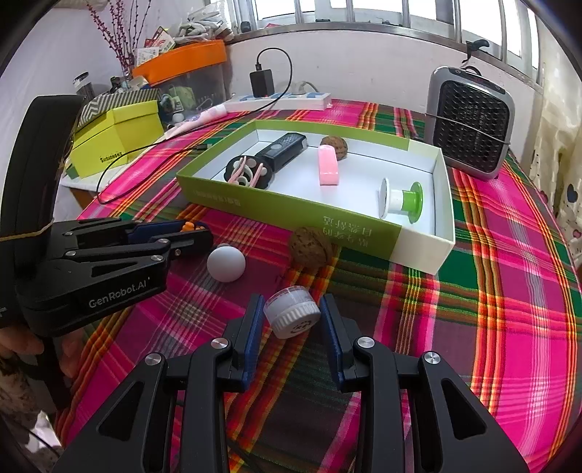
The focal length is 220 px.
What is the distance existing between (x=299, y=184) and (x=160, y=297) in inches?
6.28

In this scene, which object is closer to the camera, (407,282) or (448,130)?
(407,282)

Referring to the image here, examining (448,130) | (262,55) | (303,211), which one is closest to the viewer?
(303,211)

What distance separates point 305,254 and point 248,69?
0.657 m

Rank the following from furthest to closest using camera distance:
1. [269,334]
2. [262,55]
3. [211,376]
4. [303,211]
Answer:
1. [262,55]
2. [303,211]
3. [269,334]
4. [211,376]

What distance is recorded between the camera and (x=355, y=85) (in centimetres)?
45.2

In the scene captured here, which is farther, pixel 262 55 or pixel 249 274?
pixel 262 55

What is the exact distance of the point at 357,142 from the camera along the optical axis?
230 mm

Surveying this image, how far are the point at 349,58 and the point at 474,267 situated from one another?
21.75 inches

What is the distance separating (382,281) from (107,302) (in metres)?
0.155

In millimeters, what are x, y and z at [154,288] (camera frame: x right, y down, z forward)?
(-67, 22, 95)

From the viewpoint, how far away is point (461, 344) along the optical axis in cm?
9.8

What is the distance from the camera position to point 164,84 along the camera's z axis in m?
0.416

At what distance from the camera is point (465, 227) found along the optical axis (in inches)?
6.18

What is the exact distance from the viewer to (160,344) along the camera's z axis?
0.397ft

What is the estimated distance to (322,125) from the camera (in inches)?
9.23

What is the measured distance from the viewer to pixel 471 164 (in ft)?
0.628

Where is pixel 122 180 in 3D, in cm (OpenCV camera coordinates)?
(-29.4, -11.1, 30.3)

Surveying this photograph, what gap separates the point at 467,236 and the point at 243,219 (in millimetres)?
199

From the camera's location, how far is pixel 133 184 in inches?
11.04

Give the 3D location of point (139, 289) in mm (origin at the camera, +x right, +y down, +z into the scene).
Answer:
(-71, 22, 88)

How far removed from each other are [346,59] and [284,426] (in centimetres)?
65.8

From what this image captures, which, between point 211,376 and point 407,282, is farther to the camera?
point 407,282
